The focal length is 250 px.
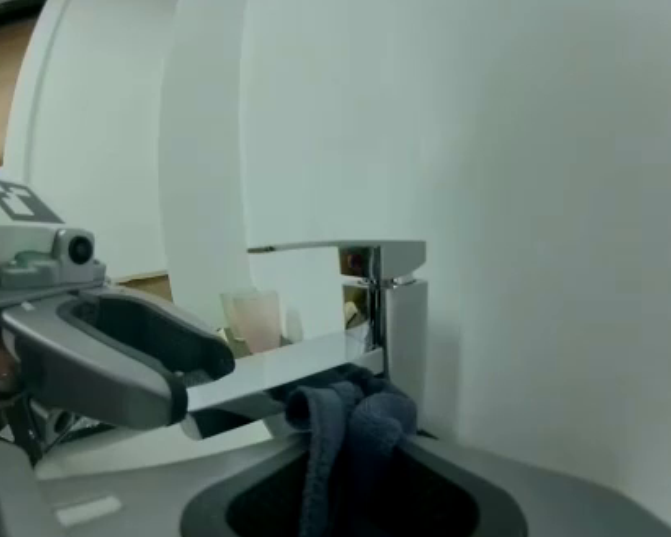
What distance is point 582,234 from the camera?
105 millimetres

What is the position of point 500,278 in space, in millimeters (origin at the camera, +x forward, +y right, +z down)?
(151, 115, 3)

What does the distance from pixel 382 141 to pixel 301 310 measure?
28.1cm

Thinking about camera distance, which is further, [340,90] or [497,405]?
[340,90]

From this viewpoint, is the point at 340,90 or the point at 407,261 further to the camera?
the point at 340,90

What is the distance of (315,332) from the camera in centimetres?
37.6

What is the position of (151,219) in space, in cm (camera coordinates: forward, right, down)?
(70.4, -58.3, -17.3)

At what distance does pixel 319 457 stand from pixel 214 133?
0.670 meters

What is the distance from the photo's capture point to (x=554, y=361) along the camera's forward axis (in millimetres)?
116

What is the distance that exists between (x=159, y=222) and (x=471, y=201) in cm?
85.6

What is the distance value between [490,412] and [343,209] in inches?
9.98

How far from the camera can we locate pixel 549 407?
0.378ft

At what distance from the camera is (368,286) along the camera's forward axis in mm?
132

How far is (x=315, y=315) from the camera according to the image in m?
0.369

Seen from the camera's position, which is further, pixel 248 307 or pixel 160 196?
pixel 160 196

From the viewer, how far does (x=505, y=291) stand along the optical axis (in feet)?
0.487

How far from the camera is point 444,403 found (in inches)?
7.48
